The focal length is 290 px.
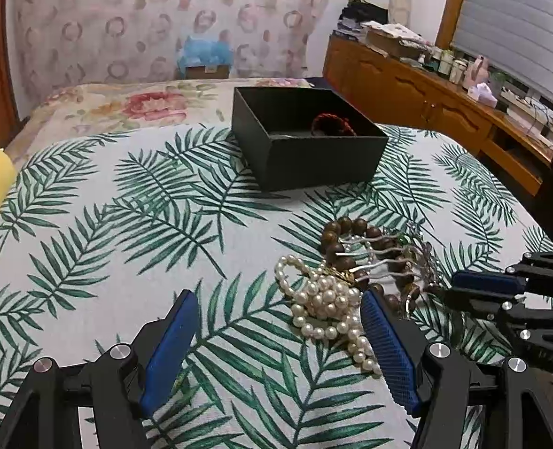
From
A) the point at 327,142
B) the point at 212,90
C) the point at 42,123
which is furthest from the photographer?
the point at 212,90

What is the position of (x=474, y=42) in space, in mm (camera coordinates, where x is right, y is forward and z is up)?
(1290, 1272, 1186)

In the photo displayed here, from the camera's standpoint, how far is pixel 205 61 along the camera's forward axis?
66.81 inches

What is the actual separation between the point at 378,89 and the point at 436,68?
17.56 inches

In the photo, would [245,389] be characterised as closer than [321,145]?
Yes

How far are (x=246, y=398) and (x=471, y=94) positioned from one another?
1.611 metres

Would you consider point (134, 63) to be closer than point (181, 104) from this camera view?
No

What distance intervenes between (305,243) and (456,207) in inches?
8.22

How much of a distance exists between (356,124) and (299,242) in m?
0.165

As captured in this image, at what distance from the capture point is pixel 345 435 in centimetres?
12.5

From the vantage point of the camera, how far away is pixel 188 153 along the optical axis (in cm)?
29.1

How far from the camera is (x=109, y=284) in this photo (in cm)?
17.1

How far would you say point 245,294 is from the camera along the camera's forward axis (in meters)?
0.186

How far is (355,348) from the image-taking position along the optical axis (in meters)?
0.160

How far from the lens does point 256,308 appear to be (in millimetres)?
179

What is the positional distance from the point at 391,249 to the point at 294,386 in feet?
0.406

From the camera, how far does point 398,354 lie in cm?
7.7

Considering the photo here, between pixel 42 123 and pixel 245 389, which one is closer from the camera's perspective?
pixel 245 389

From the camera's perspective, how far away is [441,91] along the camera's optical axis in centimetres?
122.0

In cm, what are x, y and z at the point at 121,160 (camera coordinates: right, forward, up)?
(-16.3, 26.8, 6.6)

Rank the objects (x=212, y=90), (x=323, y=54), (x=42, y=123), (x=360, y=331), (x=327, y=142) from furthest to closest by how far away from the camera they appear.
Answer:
(x=323, y=54) → (x=212, y=90) → (x=42, y=123) → (x=327, y=142) → (x=360, y=331)

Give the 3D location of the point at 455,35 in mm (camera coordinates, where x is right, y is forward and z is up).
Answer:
(1232, 1389, 1298)

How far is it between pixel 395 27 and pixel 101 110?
1.845 metres
